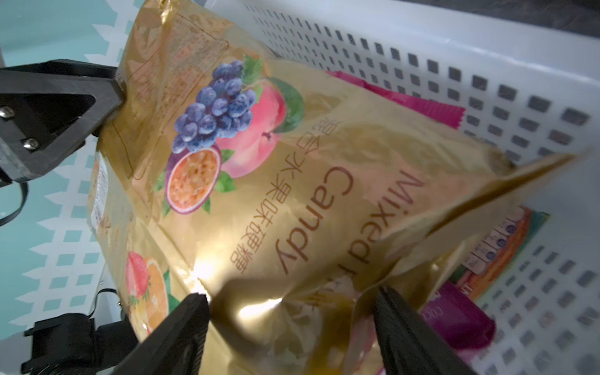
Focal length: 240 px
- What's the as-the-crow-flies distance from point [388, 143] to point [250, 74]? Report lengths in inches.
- It comes to 3.0 in.
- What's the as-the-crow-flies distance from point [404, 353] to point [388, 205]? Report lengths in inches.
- It comes to 1.7 in.
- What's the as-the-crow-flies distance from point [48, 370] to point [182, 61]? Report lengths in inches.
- It comes to 16.7 in.
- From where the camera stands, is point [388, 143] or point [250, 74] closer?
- I'd say point [388, 143].
